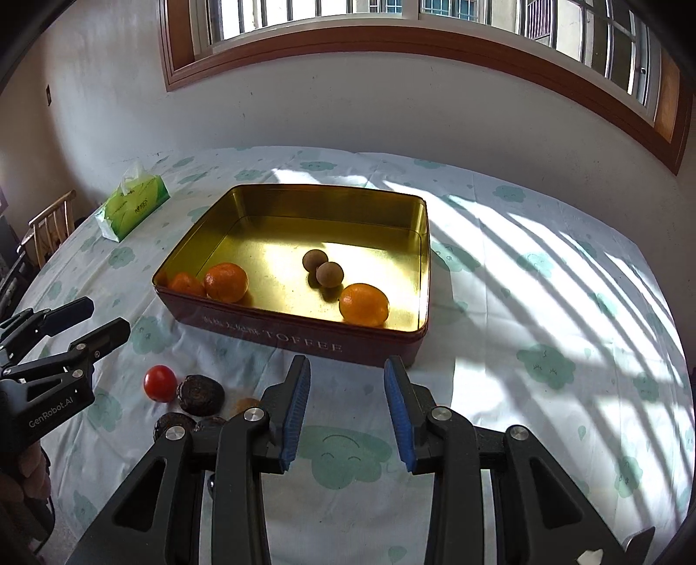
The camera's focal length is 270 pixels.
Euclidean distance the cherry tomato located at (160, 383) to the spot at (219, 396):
5.1 centimetres.
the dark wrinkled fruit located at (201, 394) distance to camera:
16.3 centimetres.
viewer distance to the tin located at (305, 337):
18.5 centimetres.
